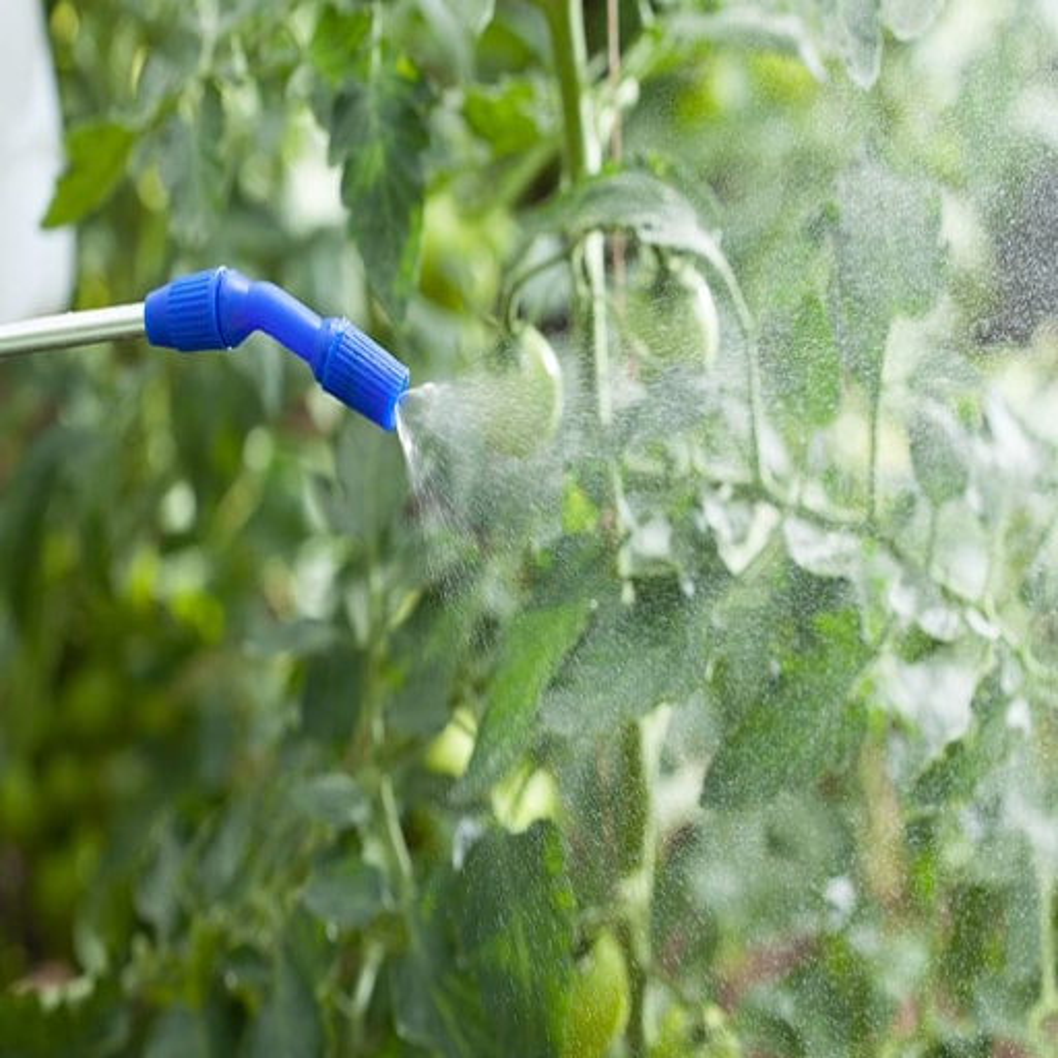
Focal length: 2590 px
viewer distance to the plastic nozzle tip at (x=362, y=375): 786 mm.
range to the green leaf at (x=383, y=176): 933 mm.
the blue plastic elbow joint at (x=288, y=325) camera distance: 805 mm.
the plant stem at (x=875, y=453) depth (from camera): 799 mm.
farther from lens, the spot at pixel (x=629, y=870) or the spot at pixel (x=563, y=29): The spot at pixel (x=563, y=29).
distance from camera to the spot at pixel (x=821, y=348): 795 mm.
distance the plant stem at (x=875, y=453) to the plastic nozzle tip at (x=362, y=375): 160 mm.
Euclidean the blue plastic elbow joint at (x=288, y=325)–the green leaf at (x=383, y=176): 145 mm.
